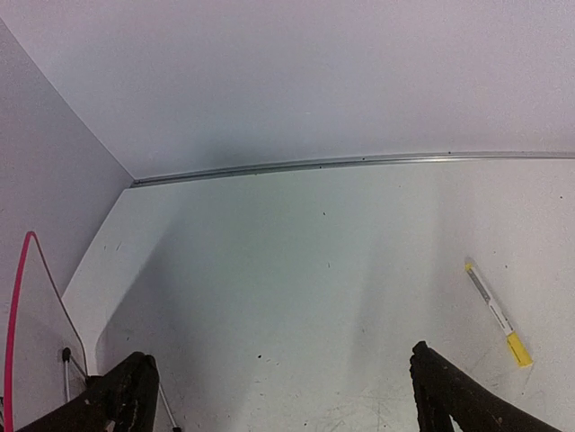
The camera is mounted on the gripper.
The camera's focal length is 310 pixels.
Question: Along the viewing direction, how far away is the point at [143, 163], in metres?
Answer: The camera is separated from the point at [143, 163] by 0.788 m.

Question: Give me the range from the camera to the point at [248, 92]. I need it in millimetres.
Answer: The range from the camera to the point at [248, 92] is 499 mm.

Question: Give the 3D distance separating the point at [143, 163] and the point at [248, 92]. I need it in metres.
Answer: The point at [143, 163] and the point at [248, 92] sit about 0.439 m from each other.

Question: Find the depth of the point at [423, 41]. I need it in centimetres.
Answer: The point at [423, 41] appears at a camera distance of 33.1 cm.

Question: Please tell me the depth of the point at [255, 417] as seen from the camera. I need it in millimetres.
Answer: The point at [255, 417] lies at roughly 317 mm from the camera.

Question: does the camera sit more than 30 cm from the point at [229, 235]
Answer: yes

